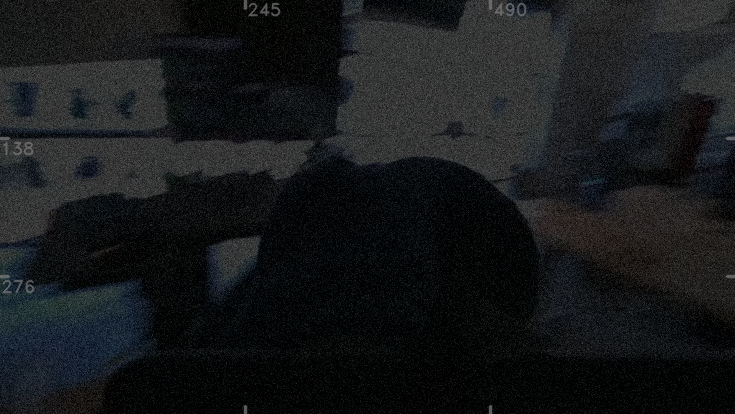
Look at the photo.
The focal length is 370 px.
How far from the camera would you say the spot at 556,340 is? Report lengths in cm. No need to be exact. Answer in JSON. {"answer_cm": 244}
